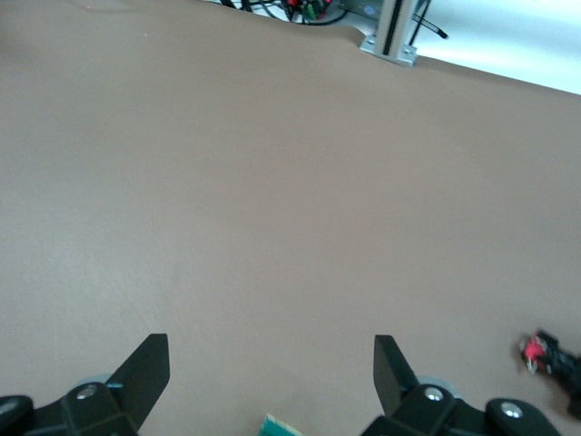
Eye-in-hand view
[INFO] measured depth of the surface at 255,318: 311 mm
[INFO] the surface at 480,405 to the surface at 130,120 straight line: 477 mm
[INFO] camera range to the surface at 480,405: 278 mm
